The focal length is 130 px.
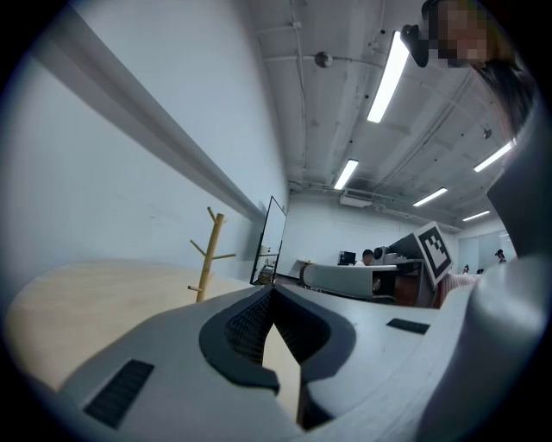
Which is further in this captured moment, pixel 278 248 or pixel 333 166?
pixel 333 166

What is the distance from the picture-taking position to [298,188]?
14.393ft

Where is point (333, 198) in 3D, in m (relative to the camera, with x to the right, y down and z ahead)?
(2.162, -0.676, 4.336)

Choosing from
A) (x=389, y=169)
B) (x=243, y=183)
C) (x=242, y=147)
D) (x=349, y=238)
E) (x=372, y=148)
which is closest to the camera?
(x=242, y=147)

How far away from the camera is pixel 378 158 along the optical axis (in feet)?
8.003

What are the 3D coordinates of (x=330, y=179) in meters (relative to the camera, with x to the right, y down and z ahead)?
(1.755, -1.143, 3.632)

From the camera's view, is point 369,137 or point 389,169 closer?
point 369,137

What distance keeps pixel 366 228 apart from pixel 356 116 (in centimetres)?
349.9

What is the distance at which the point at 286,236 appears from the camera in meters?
4.219

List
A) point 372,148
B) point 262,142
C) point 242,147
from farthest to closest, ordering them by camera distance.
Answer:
1. point 372,148
2. point 262,142
3. point 242,147

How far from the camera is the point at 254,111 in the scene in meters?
1.220

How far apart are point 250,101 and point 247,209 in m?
1.362

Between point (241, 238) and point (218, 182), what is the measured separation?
3.050 ft

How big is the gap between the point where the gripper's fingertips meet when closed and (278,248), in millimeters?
2595

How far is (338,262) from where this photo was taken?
3.730m

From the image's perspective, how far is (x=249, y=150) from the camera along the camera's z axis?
4.323ft

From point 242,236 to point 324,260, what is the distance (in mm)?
3056

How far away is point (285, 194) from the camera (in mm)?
3807

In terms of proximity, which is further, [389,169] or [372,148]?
[389,169]

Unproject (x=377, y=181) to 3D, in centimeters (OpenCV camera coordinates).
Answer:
(313.5, -105.9, 319.9)

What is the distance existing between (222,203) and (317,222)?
355.7 cm

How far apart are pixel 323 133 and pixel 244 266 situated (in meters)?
2.932

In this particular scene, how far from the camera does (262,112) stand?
140.5cm

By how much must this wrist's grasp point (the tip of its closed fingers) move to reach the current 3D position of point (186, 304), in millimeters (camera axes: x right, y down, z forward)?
(-312, 257, 253)

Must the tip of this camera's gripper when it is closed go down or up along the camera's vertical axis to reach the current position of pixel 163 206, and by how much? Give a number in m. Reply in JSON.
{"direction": "up", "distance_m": 0.118}

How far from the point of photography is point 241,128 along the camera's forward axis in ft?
3.477

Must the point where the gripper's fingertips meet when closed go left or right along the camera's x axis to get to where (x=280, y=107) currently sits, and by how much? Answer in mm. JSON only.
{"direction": "right", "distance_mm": 135}
